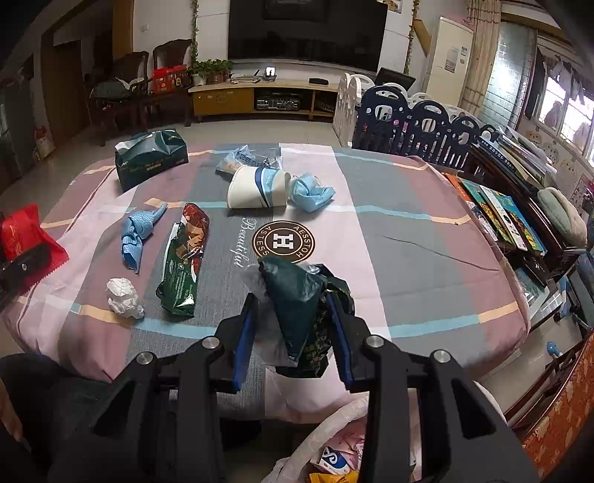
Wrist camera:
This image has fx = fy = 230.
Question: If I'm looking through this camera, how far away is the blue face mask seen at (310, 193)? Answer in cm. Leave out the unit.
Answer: 32.2

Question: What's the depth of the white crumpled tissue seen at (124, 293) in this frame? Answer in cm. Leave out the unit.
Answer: 18.4

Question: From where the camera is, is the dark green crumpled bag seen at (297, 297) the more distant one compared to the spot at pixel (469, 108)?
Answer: No

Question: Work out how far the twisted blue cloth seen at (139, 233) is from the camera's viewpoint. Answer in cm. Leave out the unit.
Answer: 26.4

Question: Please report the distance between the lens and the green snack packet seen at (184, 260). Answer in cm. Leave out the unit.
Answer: 24.2

